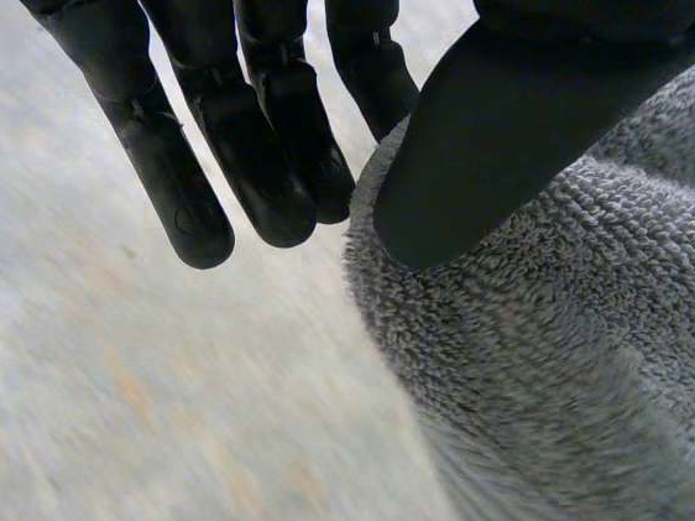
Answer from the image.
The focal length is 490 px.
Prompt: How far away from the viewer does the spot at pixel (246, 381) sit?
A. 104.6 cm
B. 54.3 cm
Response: B

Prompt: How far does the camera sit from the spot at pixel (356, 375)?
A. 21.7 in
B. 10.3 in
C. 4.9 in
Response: A

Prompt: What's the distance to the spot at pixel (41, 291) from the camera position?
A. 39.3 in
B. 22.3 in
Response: B

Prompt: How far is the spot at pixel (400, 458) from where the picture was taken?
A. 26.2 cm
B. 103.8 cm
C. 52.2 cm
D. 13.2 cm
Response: C

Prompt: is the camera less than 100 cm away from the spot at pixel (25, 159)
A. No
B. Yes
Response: B

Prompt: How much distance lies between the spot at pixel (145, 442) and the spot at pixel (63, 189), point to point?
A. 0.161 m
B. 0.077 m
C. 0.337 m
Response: C

